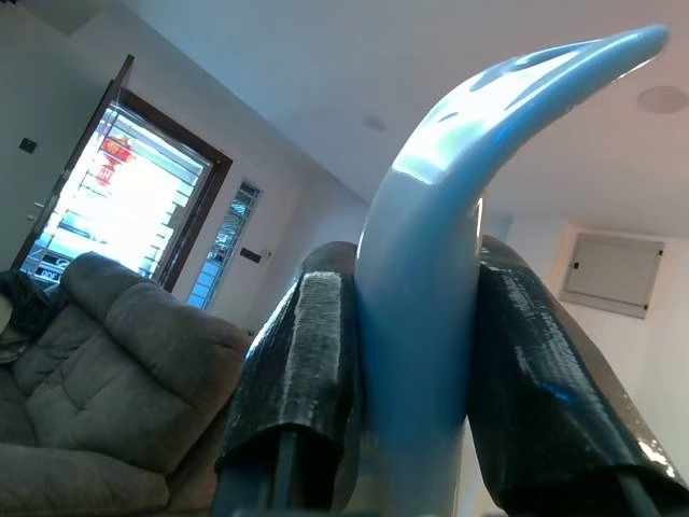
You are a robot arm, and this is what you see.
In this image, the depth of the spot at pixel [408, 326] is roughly 0.07 metres.
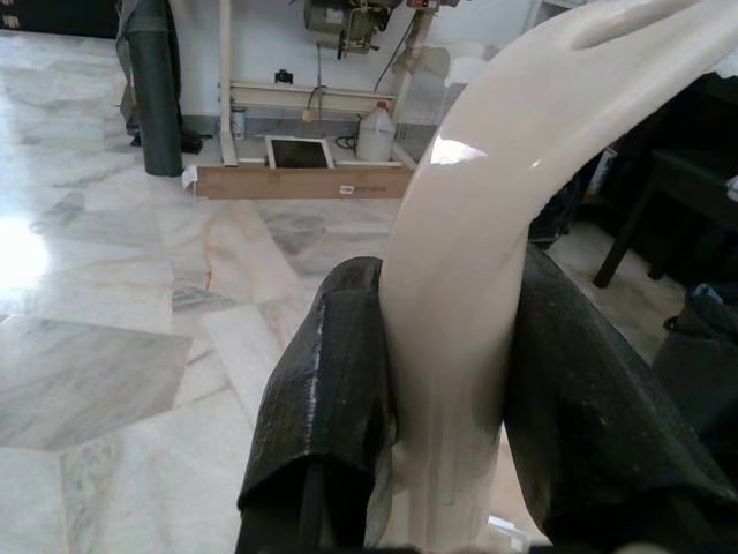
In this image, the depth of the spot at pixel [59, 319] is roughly 0.98 metres.
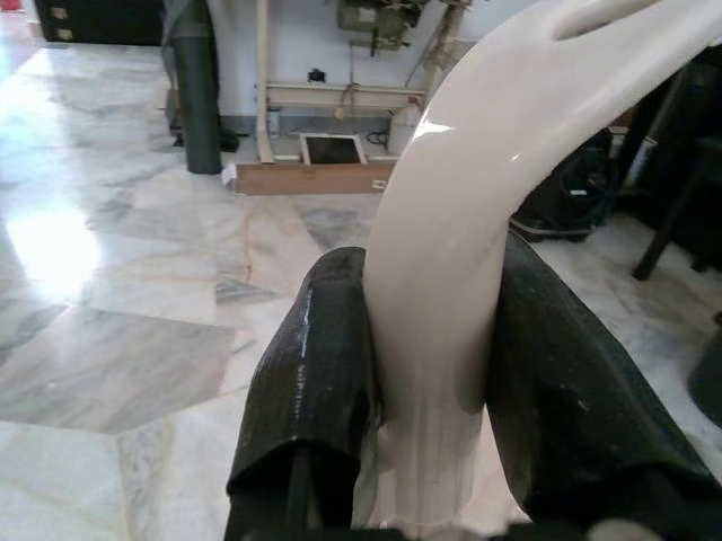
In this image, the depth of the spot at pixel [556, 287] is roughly 0.07 metres.
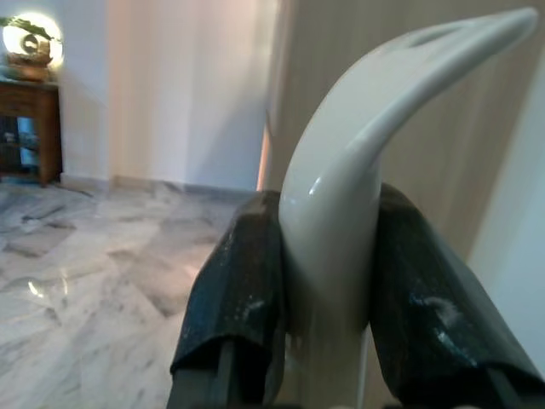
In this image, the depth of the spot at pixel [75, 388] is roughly 0.92 metres.
